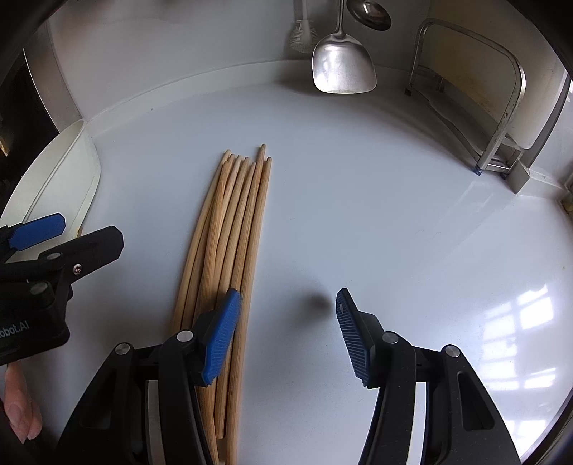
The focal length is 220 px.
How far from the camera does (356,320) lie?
88mm

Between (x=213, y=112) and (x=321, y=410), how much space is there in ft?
1.111

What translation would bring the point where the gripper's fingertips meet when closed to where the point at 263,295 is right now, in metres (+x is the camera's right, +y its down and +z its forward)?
(-0.016, -0.005, 0.003)

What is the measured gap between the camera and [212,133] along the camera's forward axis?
0.222 m

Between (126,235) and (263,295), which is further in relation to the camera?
(126,235)

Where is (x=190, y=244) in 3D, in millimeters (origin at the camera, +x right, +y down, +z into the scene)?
(-69, 0, 147)

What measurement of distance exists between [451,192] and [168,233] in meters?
0.258

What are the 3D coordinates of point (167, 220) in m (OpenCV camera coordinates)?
(-0.100, -0.020, 0.164)

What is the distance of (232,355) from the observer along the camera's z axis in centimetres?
11.1

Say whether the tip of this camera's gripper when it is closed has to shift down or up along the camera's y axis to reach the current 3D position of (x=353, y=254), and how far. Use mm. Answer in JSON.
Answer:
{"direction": "up", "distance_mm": 29}

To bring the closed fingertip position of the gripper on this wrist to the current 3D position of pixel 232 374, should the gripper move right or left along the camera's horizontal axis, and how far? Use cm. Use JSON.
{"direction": "left", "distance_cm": 3.2}

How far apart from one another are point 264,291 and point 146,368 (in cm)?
8.4

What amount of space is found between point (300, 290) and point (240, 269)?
39mm

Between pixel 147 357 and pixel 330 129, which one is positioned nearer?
pixel 147 357

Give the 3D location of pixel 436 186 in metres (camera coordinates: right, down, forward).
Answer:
(0.143, -0.055, 0.173)

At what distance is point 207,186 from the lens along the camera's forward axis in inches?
7.05

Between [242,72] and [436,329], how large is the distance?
16.34 inches

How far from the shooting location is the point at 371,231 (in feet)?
0.495

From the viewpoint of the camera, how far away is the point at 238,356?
0.110 m

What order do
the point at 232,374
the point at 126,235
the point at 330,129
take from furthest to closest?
the point at 330,129 > the point at 126,235 > the point at 232,374

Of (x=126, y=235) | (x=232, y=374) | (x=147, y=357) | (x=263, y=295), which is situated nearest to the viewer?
(x=147, y=357)

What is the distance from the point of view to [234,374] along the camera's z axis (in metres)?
0.105

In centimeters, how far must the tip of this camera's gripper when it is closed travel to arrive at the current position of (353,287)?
4.1

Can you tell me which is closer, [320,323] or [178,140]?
[320,323]

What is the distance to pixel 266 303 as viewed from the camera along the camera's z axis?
0.130m

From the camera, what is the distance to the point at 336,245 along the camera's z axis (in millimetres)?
147

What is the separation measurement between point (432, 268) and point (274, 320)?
11.6cm
